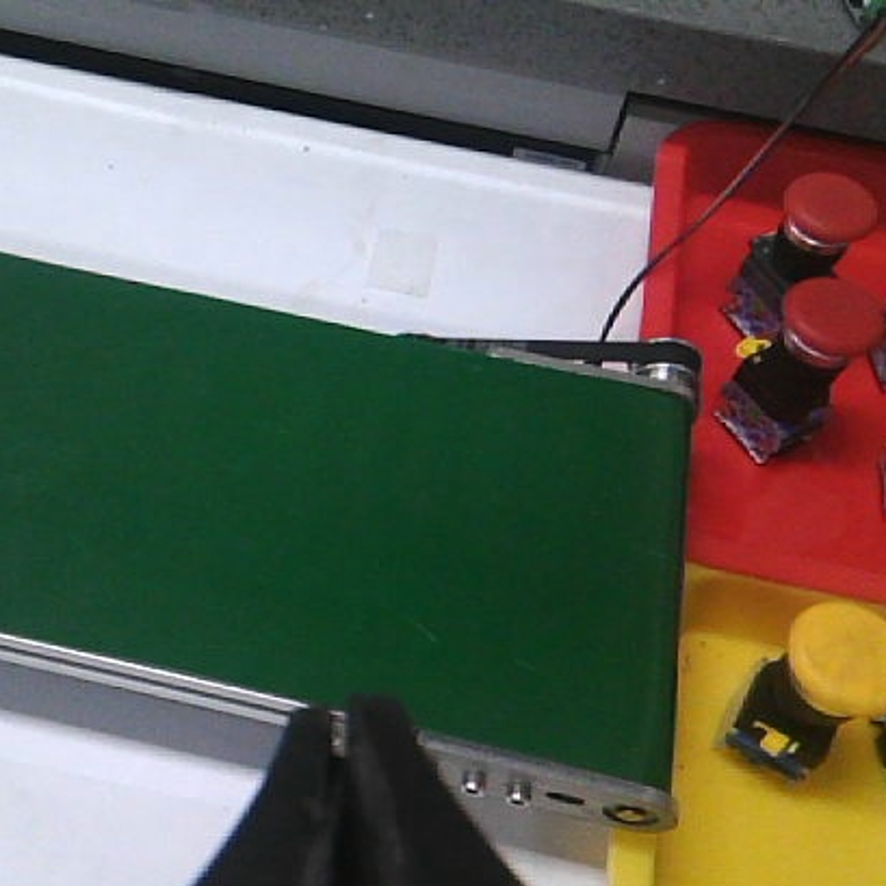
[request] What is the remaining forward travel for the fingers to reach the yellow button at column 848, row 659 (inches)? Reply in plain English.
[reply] The remaining forward travel before the fingers are even with the yellow button at column 848, row 659 is 7.6 in.
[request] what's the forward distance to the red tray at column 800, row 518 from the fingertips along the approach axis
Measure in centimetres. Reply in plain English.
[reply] The along-axis distance from the fingertips to the red tray at column 800, row 518 works out to 31.6 cm.
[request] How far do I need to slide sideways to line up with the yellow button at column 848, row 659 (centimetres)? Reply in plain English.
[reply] I need to move sideways to line up with the yellow button at column 848, row 659, and the move is 15.2 cm right.
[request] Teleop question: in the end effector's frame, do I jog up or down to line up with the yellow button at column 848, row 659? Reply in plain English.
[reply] In the gripper's frame, the vertical direction toward the yellow button at column 848, row 659 is down.
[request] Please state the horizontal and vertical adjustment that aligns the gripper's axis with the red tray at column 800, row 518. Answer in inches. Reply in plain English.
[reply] The sideways and vertical offset from the gripper's axis to the red tray at column 800, row 518 is 7.3 in right and 3.7 in down.
